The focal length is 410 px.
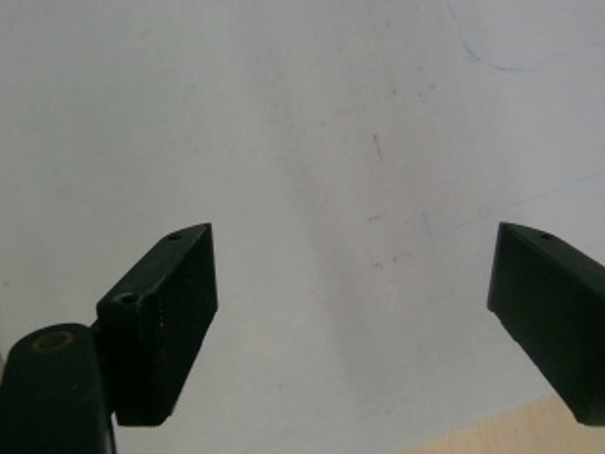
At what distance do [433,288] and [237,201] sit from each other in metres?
0.124

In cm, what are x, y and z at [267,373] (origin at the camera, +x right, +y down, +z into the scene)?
(-2.0, 8.5, 23.9)

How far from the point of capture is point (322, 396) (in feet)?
0.795

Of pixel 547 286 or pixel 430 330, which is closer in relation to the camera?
pixel 547 286

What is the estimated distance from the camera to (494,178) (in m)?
0.232

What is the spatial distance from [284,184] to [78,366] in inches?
6.82

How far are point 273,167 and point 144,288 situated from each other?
161 millimetres

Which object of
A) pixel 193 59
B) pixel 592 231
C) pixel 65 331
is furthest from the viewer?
pixel 592 231

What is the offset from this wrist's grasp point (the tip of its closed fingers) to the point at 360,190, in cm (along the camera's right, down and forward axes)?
(2.0, -2.7, 11.8)

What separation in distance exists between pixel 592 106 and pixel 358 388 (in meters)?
0.213

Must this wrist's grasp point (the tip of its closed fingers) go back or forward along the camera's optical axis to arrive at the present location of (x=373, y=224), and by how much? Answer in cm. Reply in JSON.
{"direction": "forward", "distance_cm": 12.0}

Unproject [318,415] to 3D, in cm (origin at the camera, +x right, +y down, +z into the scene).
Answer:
(1.0, 11.2, 24.4)

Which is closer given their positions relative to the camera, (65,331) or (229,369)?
(65,331)

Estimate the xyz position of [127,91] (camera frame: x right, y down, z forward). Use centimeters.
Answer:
(-9.2, -7.1, 21.9)

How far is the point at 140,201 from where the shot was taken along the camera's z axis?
0.225m

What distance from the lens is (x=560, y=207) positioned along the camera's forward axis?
23.6 centimetres

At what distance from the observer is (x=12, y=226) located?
0.735ft

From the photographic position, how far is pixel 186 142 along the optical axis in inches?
8.78

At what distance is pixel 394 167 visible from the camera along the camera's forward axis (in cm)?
22.9

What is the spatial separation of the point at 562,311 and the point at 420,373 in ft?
0.596

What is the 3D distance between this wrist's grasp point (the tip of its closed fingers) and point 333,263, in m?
0.123

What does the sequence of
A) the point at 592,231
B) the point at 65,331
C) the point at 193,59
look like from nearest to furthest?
the point at 65,331
the point at 193,59
the point at 592,231

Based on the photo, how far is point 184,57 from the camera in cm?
21.8

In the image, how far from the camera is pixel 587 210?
237mm

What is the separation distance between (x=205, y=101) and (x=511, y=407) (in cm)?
25.6

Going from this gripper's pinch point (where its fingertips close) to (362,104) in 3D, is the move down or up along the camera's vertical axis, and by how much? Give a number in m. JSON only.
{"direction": "up", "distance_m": 0.073}

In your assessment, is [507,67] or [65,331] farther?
[507,67]
